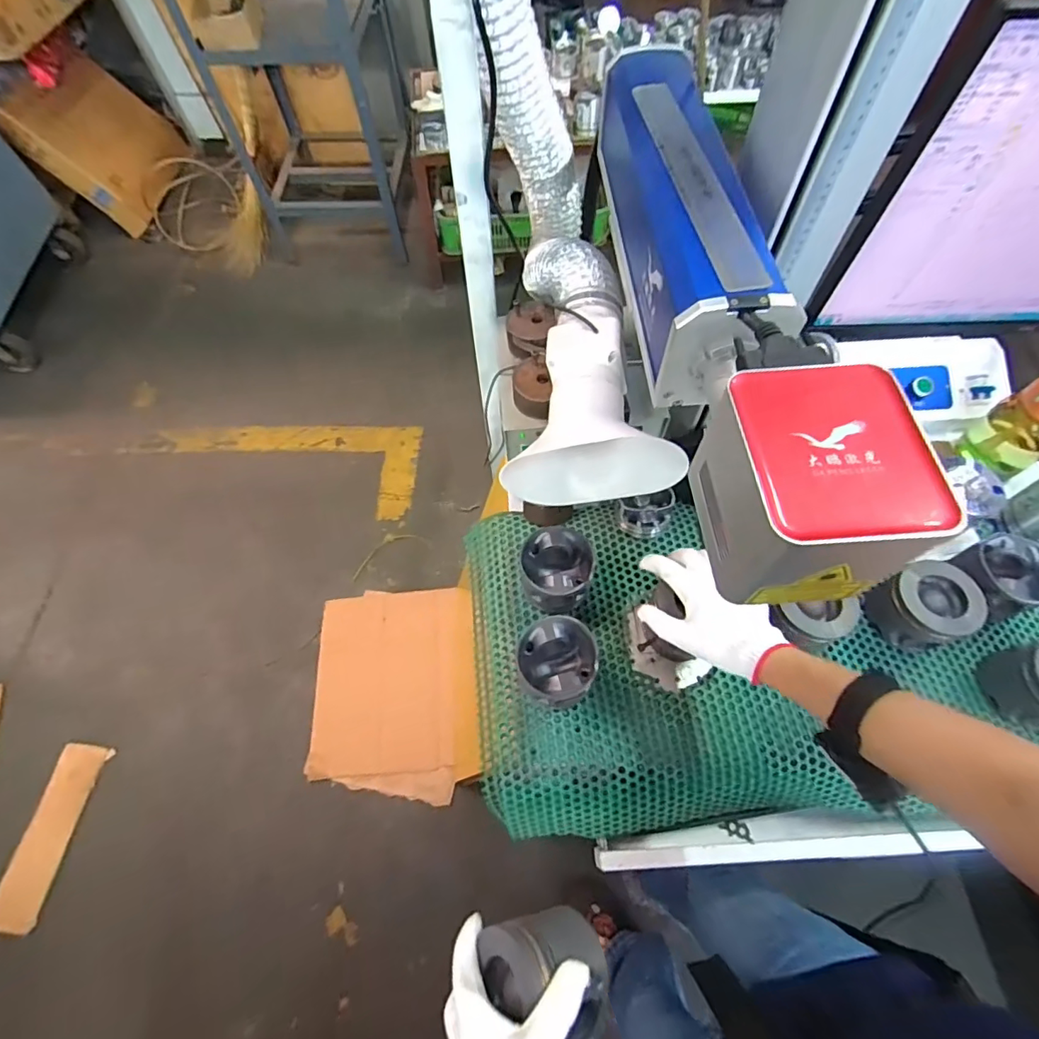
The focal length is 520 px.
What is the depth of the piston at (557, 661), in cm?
59.5
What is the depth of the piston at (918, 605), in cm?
61.1
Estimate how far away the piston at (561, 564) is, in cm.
64.8
